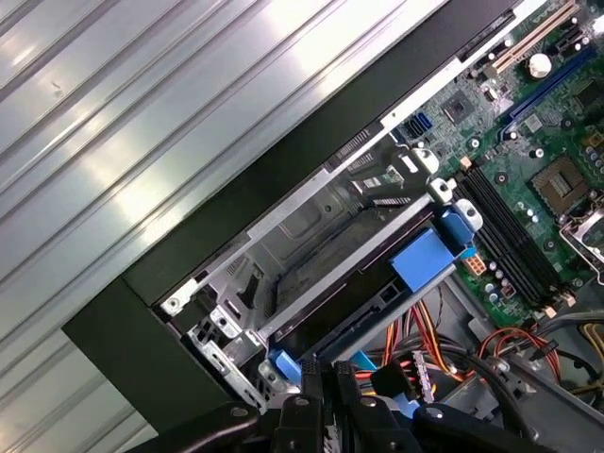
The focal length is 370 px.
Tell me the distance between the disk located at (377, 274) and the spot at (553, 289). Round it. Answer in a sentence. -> Taking depth into account, the disk located at (377, 274) and the spot at (553, 289) are 23 centimeters apart.
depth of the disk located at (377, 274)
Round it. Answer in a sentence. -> The disk located at (377, 274) is at a depth of 18 centimeters.
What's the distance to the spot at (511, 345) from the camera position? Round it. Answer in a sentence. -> The spot at (511, 345) sits 32 centimeters from the camera.
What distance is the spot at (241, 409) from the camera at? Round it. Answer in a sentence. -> The camera's distance to the spot at (241, 409) comes out to 10 centimeters.
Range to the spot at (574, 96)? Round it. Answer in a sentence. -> The photo places the spot at (574, 96) at a depth of 32 centimeters.
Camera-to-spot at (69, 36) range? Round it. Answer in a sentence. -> From the lens, the spot at (69, 36) is about 31 centimeters away.
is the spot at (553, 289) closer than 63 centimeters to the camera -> Yep.
